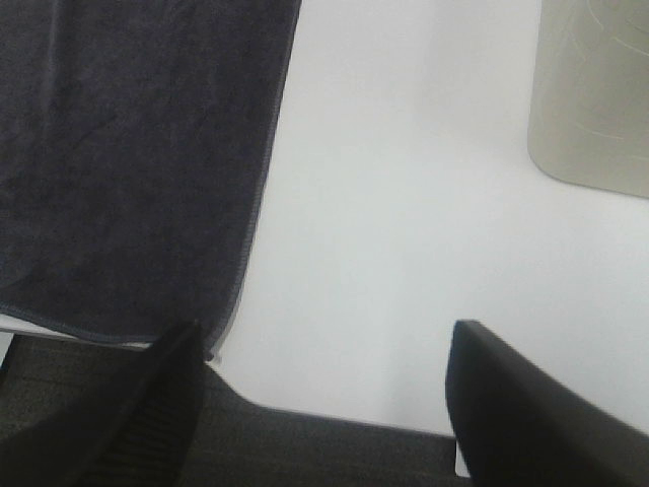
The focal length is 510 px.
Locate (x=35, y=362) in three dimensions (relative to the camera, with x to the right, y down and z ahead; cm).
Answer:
(-56.3, 26.7, 100.1)

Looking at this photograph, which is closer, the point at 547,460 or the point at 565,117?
the point at 547,460

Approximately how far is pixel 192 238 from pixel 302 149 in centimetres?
10.9

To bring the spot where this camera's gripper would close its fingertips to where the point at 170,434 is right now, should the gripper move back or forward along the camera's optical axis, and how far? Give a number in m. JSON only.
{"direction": "back", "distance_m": 0.023}

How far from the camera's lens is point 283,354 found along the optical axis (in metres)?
0.331

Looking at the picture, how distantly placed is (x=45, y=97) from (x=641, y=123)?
43.4 centimetres

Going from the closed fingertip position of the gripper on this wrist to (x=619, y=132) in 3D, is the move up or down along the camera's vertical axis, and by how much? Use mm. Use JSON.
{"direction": "up", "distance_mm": 88}

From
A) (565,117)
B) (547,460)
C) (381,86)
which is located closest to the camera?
(547,460)

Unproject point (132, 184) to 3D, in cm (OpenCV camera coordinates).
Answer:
(-14.6, -3.2, 38.7)

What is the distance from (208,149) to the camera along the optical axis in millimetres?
397

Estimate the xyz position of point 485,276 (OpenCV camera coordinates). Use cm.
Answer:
(11.1, 3.5, 35.0)

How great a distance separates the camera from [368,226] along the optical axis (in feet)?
1.206

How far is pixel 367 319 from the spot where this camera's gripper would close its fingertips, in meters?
0.223

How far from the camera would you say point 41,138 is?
1.330 ft

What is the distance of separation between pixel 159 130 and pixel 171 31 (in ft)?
0.331

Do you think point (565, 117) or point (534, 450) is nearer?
point (534, 450)

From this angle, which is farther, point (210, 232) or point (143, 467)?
point (210, 232)

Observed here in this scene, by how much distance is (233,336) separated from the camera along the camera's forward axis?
337 mm

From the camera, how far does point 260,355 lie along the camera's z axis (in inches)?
13.05

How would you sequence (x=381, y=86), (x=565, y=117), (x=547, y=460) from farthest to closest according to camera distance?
(x=381, y=86) > (x=565, y=117) > (x=547, y=460)

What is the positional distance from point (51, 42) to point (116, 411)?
0.459 m

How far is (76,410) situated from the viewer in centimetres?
8.1

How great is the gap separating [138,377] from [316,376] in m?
0.247

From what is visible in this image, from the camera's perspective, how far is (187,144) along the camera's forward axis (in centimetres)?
40.0

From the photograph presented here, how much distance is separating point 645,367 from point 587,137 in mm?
150

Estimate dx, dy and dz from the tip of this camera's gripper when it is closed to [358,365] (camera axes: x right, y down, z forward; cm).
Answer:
(2.2, 5.9, 20.7)

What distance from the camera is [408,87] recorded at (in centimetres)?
41.8
